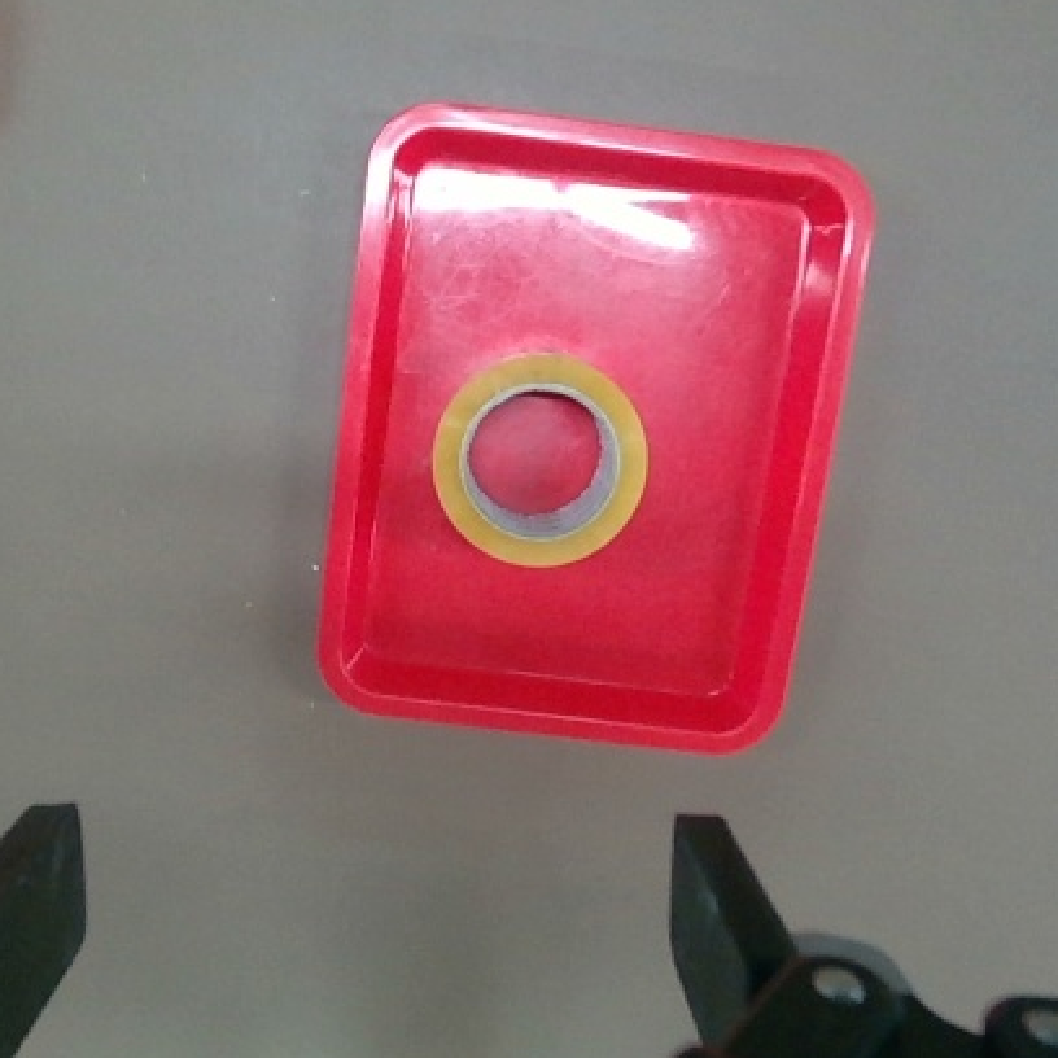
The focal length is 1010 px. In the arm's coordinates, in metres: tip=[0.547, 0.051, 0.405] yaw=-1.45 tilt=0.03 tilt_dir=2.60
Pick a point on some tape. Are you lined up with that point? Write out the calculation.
Tape: pixel (553, 538)
Going straight down, the gripper lands at: (439, 478)
Gap right in the image ~ 0.063 m
Gap up in the image ~ -0.034 m
Image right, in the arm's axes = (cos(yaw), sin(yaw)) = (cos(-1.45), sin(-1.45)) = (0.121, -0.993)
Image up, in the arm's axes = (-sin(yaw), cos(yaw)) = (0.993, 0.121)
Move = gap right * image right + gap up * image up = 0.063 * (0.121, -0.993) + (-0.034) * (0.993, 0.121) = (-0.026, -0.067) m
Goal = tip + move = (0.547, 0.051) + (-0.026, -0.067) = (0.521, -0.016) m
Distance to move = sqrt((-0.026)**2 + (-0.067)**2) = 0.072 m
Lined up (within 0.02 m)? 0.072 >= 0.02, so no
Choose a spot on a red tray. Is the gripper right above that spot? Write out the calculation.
Red tray: pixel (691, 265)
Going straight down, the gripper lands at: (439, 478)
Gap right in the image ~ 0.140 m
Gap up in the image ~ 0.115 m
Image right, in the arm's axes = (cos(yaw), sin(yaw)) = (cos(-1.45), sin(-1.45)) = (0.121, -0.993)
Image up, in the arm's axes = (-sin(yaw), cos(yaw)) = (0.993, 0.121)
Move = gap right * image right + gap up * image up = 0.140 * (0.121, -0.993) + 0.115 * (0.993, 0.121) = (0.131, -0.125) m
Goal = tip + move = (0.547, 0.051) + (0.131, -0.125) = (0.678, -0.074) m
Distance to move = sqrt(0.131**2 + (-0.125)**2) = 0.181 m
Lined up (within 0.02 m)? 0.181 >= 0.02, so no
